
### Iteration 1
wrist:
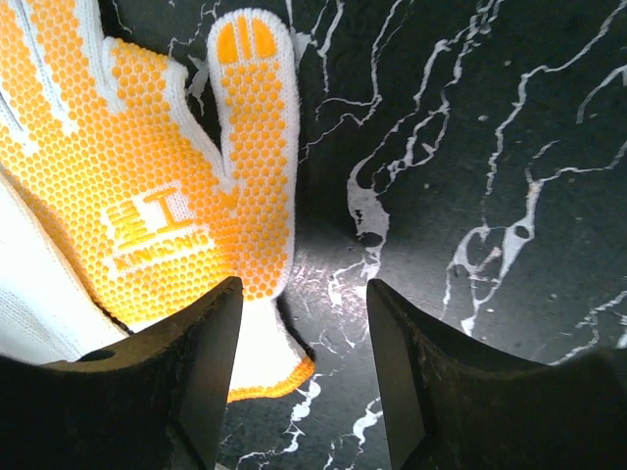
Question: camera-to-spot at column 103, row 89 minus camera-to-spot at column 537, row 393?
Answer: roughly 9.8 cm


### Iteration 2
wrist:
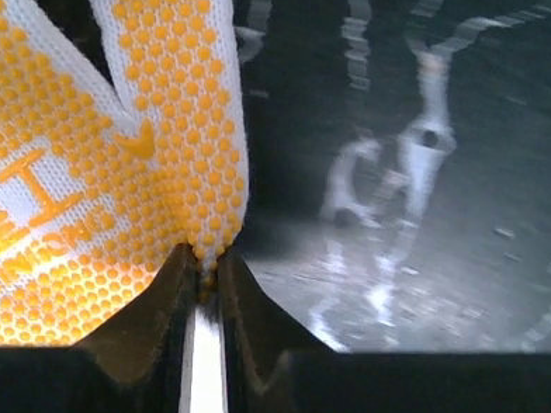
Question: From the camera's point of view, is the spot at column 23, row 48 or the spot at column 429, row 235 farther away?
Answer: the spot at column 429, row 235

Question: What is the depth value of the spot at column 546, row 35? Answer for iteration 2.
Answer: roughly 13.3 cm

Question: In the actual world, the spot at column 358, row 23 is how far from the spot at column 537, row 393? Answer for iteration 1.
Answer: roughly 13.6 cm

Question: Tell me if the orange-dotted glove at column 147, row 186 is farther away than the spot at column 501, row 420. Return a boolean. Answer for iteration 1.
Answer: true

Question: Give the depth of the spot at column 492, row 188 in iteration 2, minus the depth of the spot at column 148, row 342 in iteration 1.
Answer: 6.4 cm

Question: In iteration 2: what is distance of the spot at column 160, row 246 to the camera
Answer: roughly 14.0 cm

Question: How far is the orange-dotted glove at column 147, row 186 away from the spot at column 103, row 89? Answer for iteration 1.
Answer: roughly 3.9 cm

